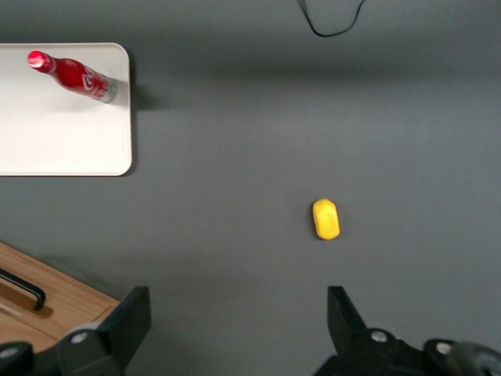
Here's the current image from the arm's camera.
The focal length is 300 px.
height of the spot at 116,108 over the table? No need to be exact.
0 cm.
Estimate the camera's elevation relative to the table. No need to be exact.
62 cm.
